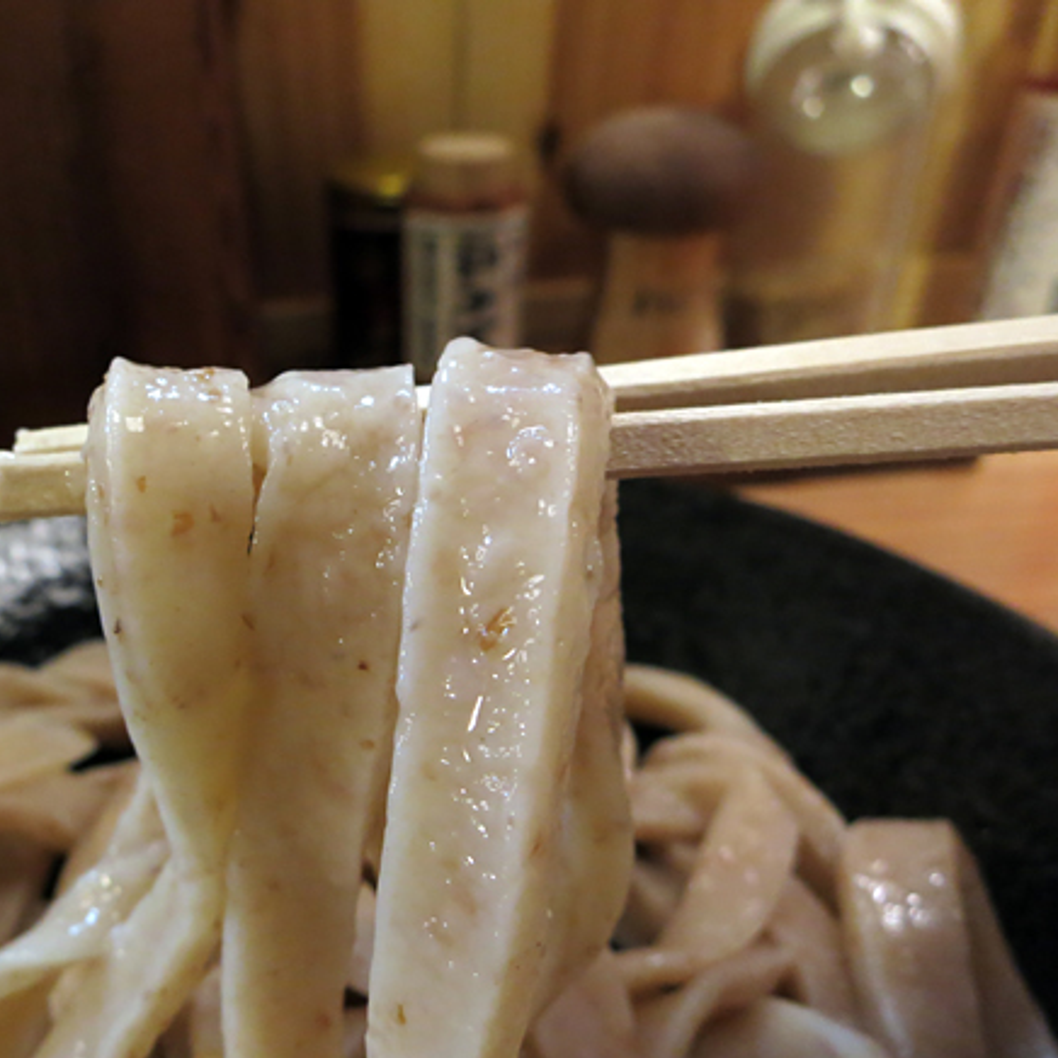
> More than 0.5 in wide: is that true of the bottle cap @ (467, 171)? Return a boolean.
true
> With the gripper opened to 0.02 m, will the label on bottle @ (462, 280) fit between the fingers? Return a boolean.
false
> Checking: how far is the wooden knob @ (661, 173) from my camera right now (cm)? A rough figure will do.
Maybe 41 cm.
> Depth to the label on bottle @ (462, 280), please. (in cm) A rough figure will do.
43 cm or so.
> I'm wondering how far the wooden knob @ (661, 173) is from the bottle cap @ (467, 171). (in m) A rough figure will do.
Estimated: 0.06 m.
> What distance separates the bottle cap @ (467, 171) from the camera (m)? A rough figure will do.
That's 0.41 m.
